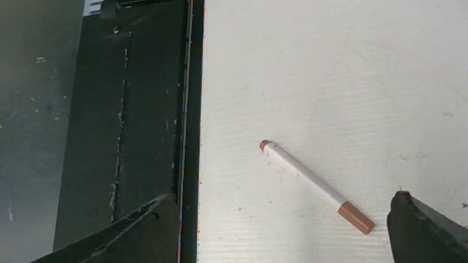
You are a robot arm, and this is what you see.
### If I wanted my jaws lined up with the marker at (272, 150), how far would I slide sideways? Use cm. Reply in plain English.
1.1 cm left.

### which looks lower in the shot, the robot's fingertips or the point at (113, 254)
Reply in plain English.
In the shot, the point at (113, 254) appears lower than the robot's fingertips.

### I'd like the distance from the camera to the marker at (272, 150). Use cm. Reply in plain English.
It's roughly 38.7 cm from the lens.

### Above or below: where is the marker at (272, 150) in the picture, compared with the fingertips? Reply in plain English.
In the picture, the marker at (272, 150) is above the fingertips.

